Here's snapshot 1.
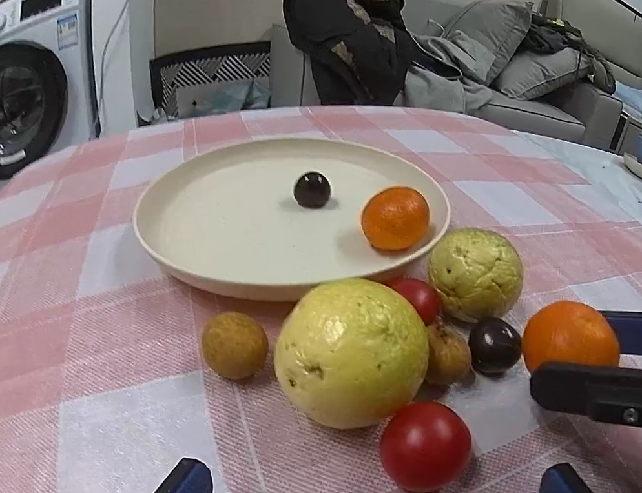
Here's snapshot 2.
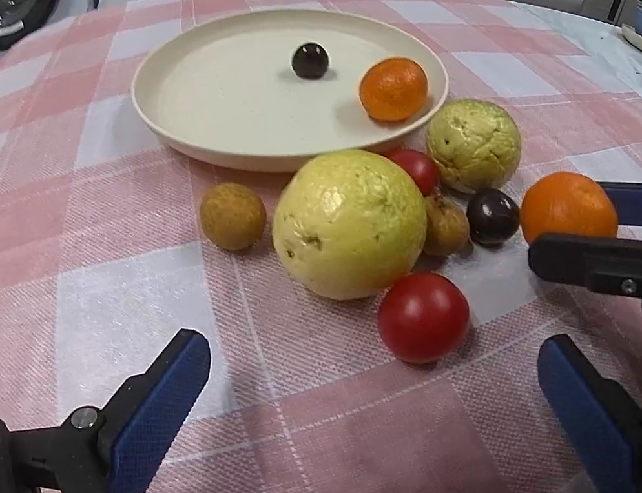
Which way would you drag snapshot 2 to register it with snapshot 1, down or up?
Down
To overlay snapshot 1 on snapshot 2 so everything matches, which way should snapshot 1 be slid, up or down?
Up
